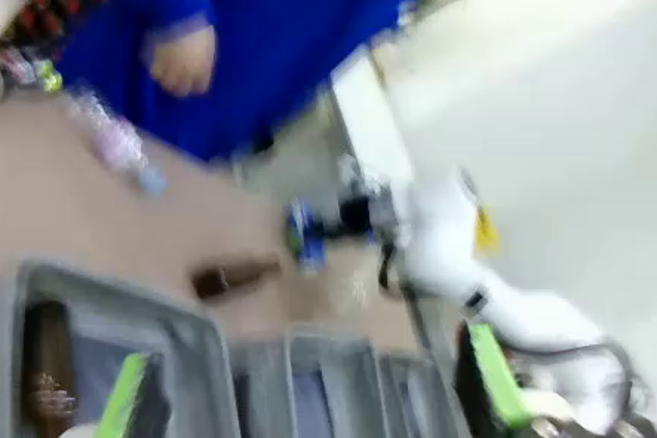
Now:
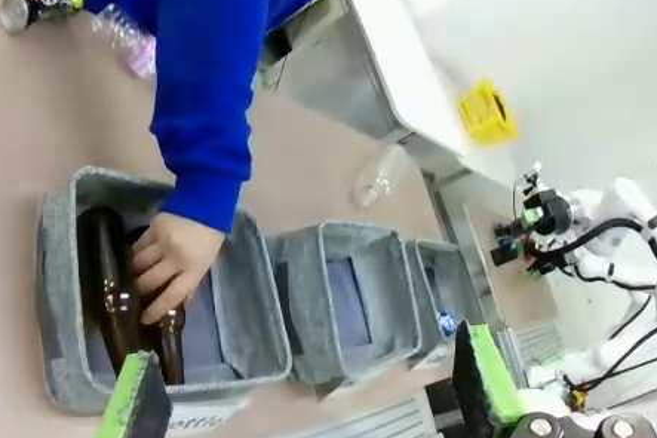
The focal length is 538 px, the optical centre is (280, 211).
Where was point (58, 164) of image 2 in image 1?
[13, 249]
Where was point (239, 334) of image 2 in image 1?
out of view
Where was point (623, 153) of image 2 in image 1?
[606, 266]
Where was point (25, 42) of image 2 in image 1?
out of view
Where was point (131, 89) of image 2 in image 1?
[101, 182]
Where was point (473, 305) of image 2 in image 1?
[447, 422]
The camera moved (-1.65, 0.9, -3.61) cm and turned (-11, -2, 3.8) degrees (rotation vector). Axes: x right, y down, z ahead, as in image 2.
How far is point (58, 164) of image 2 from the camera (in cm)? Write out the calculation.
In image 1: (13, 249)
Lens distortion: too large to triangulate
Estimated depth ≈ 58.4 cm
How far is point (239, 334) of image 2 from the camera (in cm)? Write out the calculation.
In image 1: out of view, so can't triangulate
Estimated depth ≈ 67.8 cm
